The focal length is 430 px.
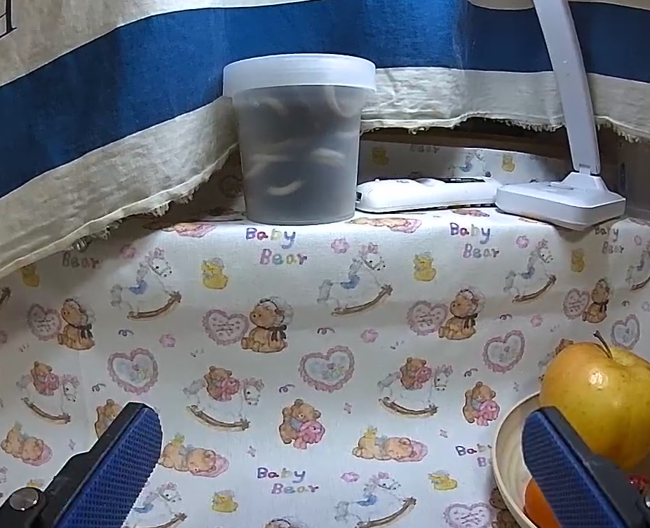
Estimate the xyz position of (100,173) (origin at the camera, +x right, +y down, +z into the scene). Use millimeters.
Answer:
(-124, -51, 213)

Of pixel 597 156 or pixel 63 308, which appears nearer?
pixel 63 308

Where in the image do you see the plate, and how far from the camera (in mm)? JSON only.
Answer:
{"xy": [510, 446], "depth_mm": 242}

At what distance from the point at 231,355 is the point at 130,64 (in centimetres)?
18.9

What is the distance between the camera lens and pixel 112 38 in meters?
0.20

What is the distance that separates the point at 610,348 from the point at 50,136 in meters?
0.37

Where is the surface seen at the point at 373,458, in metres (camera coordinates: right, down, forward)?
(0.031, 0.127, 0.259)

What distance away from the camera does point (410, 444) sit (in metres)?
0.27

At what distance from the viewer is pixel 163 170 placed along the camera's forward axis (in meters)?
0.24

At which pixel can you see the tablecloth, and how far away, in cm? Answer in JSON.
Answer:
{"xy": [341, 306], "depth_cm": 27.1}

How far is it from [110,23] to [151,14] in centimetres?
2.4

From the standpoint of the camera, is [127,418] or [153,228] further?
[153,228]

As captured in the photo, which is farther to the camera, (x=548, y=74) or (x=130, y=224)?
(x=548, y=74)

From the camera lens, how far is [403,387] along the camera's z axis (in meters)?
0.29

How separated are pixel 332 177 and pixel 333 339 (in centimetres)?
10.5

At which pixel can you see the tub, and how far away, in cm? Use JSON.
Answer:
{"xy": [299, 141], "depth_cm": 25.9}

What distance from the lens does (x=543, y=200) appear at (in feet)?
0.95

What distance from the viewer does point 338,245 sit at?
265 mm

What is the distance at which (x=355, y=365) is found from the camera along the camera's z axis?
282mm

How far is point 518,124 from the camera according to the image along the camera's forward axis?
0.37 m
